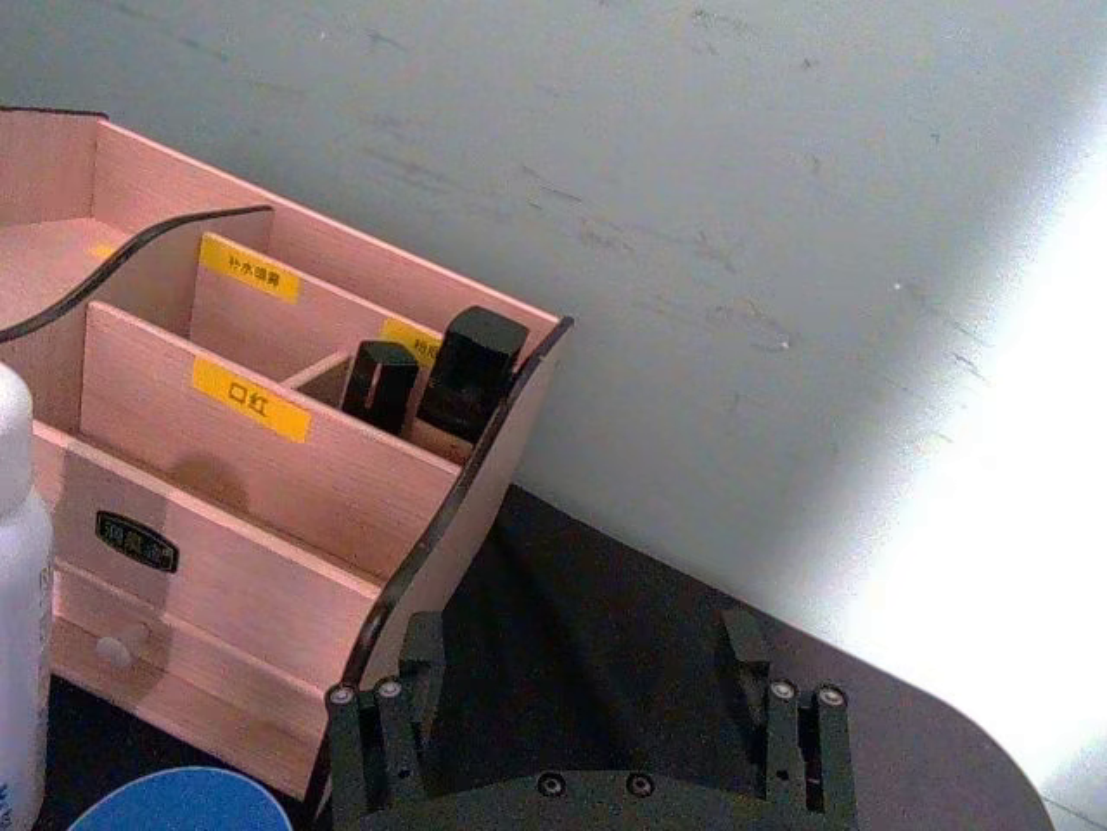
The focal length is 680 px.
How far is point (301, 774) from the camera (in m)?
0.233
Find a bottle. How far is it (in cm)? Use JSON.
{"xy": [28, 662], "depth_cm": 16.3}
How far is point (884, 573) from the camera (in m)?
0.414
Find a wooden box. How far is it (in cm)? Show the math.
Position in the image: (185, 312)
Opposite edges: (85, 685), (294, 205)
Size in pixels = √((294 − 85)² + (685 − 205)²) = 524 px
Actual size ≈ 23.1 cm
Depth = focal length × actual size / size in pixels = 680 × 23.1 / 524 = 30.0 cm
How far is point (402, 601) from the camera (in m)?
0.202
